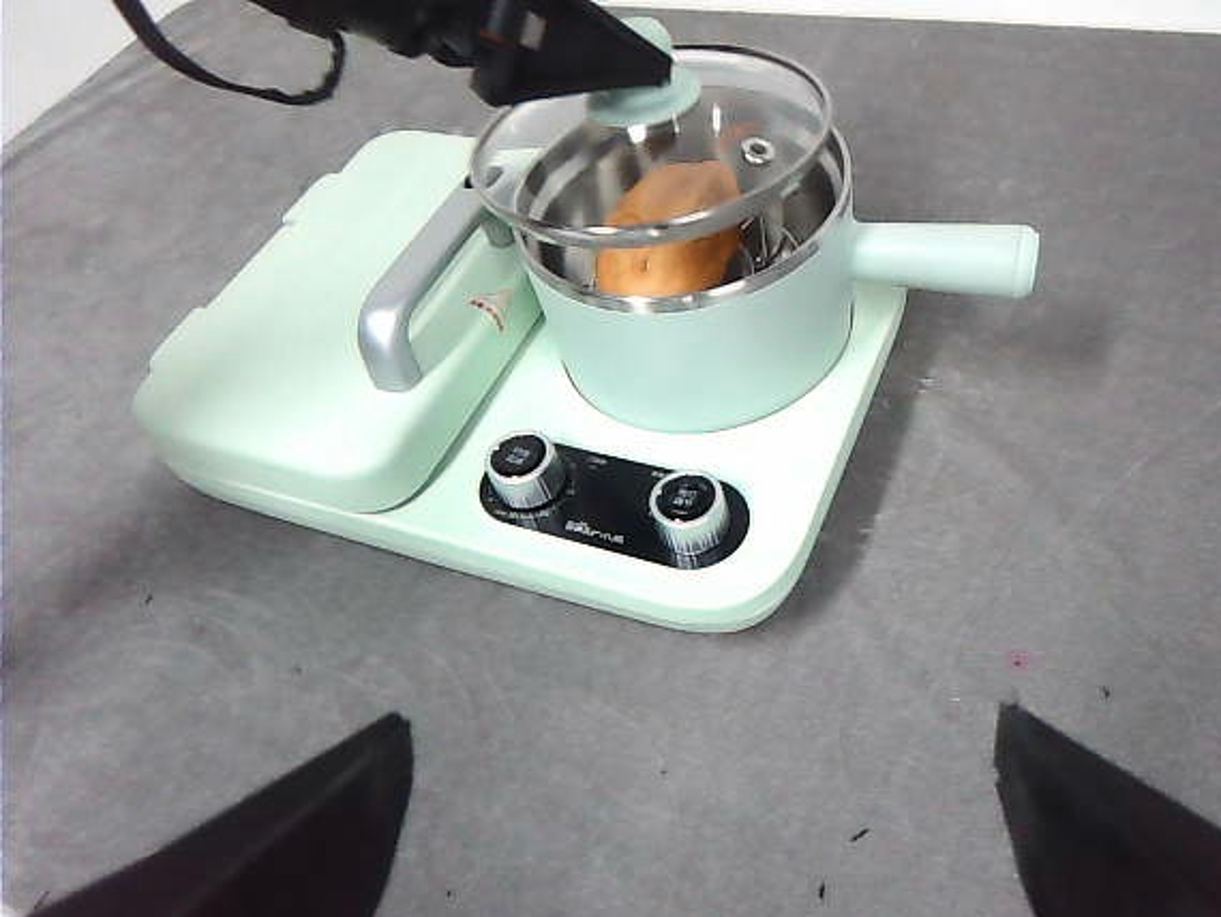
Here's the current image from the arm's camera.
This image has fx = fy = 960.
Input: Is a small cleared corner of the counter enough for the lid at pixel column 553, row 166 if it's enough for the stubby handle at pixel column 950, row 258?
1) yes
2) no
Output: 2)
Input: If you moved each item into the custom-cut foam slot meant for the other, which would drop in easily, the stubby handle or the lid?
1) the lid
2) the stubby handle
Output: 2)
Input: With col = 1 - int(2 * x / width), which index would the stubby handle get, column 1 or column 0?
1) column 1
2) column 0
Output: 2)
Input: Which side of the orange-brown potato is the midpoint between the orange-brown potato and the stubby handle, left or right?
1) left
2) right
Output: 2)
